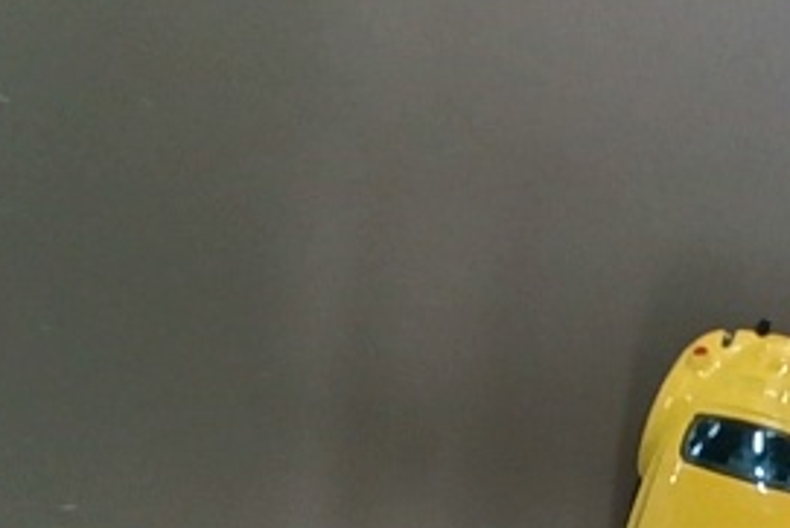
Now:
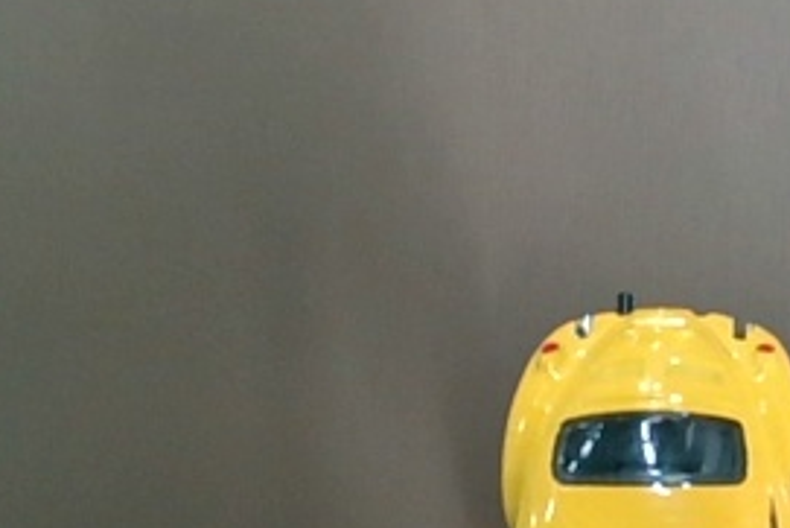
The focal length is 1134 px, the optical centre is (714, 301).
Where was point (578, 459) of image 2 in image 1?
moved
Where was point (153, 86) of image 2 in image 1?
out of view
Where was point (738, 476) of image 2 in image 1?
moved
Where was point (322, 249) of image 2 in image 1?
out of view
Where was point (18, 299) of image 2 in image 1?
out of view
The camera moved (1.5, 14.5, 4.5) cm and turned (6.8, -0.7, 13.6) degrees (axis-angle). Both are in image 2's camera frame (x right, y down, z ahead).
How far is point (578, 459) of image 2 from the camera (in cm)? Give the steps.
Same point in image 1: it moved, so can't triangulate
Estimated depth ≈ 14.8 cm
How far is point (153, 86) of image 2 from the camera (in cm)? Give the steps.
Same point in image 1: out of view, so can't triangulate
Estimated depth ≈ 20.2 cm
